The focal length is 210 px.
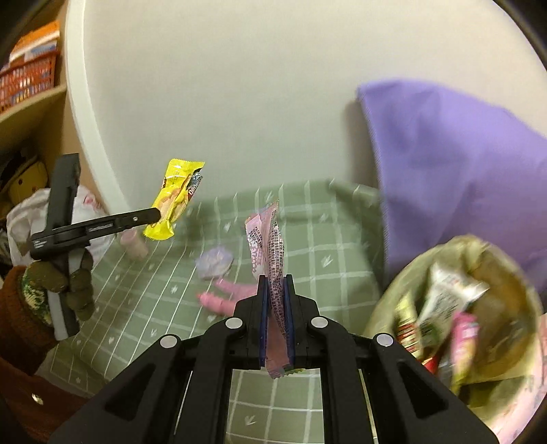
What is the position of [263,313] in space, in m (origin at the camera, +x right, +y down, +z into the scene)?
(-0.004, 0.036, 0.087)

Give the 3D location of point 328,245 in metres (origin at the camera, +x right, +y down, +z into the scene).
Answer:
(0.089, 0.025, 0.336)

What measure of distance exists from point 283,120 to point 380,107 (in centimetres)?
15.9

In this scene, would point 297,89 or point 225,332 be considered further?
point 297,89

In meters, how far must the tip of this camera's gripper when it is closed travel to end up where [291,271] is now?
0.210

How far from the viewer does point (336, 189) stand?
344 mm

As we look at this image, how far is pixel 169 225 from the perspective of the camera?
0.762 ft

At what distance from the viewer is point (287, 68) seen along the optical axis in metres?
0.264

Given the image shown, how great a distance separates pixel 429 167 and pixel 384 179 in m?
0.073

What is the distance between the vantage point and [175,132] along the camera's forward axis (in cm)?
35.1

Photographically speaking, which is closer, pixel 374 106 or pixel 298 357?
pixel 298 357

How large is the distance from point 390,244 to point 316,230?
131 millimetres

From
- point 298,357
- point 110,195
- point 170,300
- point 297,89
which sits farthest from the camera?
point 110,195

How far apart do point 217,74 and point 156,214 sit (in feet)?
0.838

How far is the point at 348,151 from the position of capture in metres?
0.336

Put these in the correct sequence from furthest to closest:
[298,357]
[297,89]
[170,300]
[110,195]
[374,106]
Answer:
[110,195], [170,300], [297,89], [374,106], [298,357]

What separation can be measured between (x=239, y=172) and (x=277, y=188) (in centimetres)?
7.8

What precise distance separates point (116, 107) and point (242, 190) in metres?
0.363

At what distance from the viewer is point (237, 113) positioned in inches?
12.65

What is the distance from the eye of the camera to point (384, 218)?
27.8cm

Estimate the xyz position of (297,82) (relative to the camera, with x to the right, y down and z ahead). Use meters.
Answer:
(0.038, -0.236, 0.277)

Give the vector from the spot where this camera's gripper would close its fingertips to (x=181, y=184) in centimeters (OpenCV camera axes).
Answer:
(-11.3, -9.1, 10.5)

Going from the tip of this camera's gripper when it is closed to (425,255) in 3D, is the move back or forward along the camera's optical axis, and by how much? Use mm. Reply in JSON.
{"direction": "forward", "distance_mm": 70}

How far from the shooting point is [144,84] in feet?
0.940

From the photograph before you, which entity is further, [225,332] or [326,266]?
[326,266]

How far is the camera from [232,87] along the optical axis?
0.293 m

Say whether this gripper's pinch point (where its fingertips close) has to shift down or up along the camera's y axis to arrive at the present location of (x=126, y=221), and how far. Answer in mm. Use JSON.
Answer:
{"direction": "up", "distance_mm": 46}
